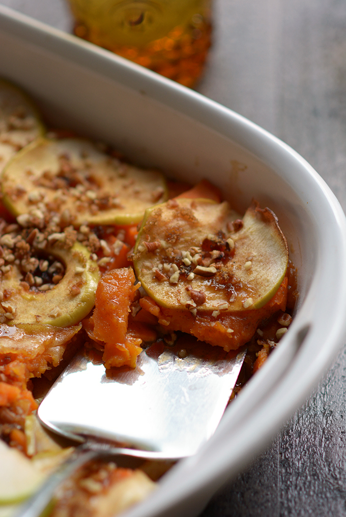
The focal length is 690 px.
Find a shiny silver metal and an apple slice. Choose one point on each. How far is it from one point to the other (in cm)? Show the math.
Shiny silver metal: at (146, 398), depth ≈ 26.6 cm
Apple slice: at (210, 256), depth ≈ 28.7 cm
Offset in the image plane ≈ 6.1 cm
Depth offset = 28.7 − 26.6 = 2.1 cm
Total distance = √(offset in the image plane² + depth offset²) = √(6.1² + 2.1²) = 6.5 cm
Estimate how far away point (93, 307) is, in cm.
28.5
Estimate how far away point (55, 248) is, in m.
0.30
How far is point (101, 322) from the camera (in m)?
0.27
